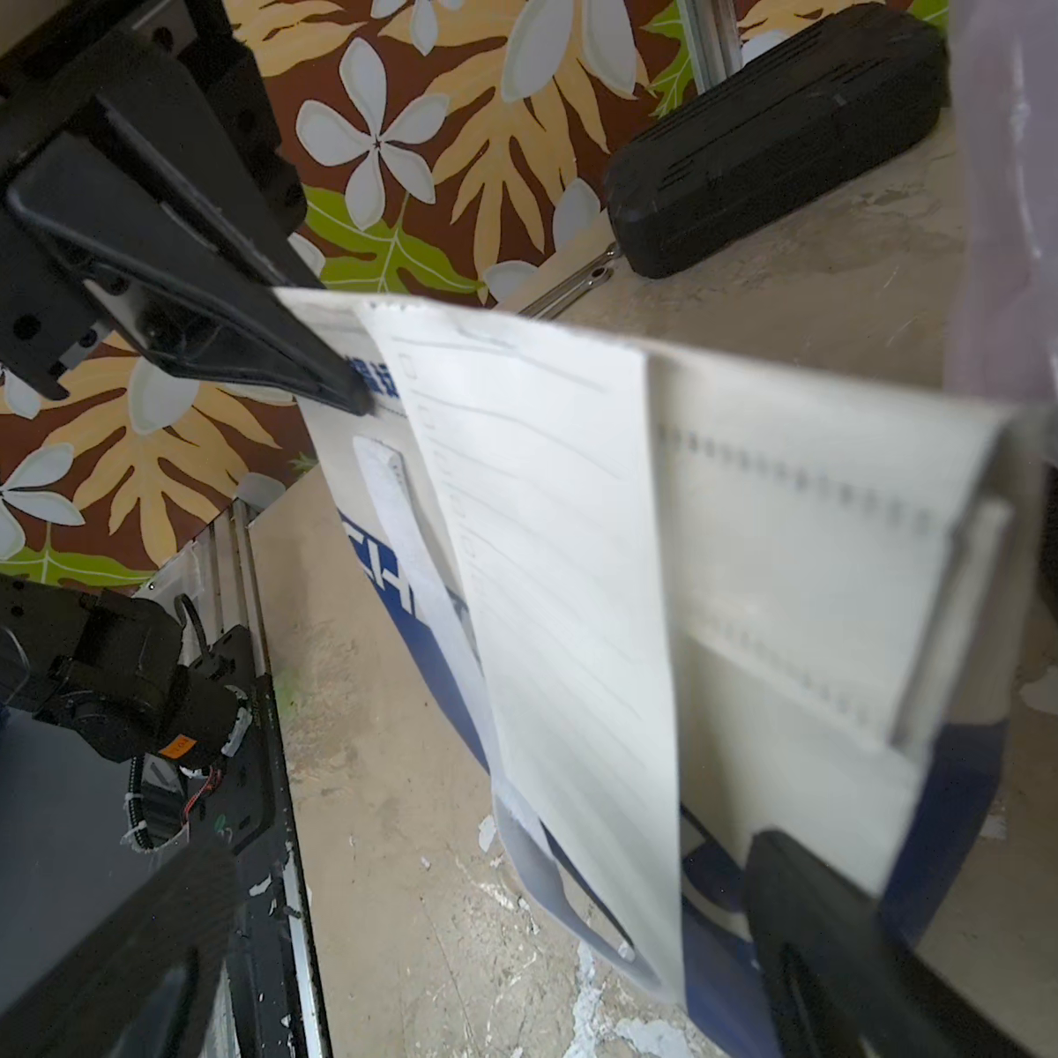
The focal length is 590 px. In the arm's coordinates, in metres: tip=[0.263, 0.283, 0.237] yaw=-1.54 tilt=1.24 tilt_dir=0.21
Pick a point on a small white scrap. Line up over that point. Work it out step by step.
Small white scrap: at (1051, 696)
Going straight down, the gripper lands at: (750, 1011)
Offset right in the image: about 0.148 m
Offset up in the image: about 0.093 m
Image right, in the arm's axes = (cos(yaw), sin(yaw)) = (cos(-1.54), sin(-1.54)) = (0.031, -1.000)
Image up, in the arm's axes = (-sin(yaw), cos(yaw)) = (1.000, 0.031)
Move = offset right * image right + offset up * image up = 0.148 * (0.031, -1.000) + 0.093 * (1.000, 0.031) = (0.098, -0.145) m
Goal = tip + move = (0.263, 0.283) + (0.098, -0.145) = (0.361, 0.138) m
Distance to move = sqrt(0.098^2 + (-0.145)^2) = 0.175 m
Lined up before moving (within 0.02 m)? 0.175 >= 0.02, so no
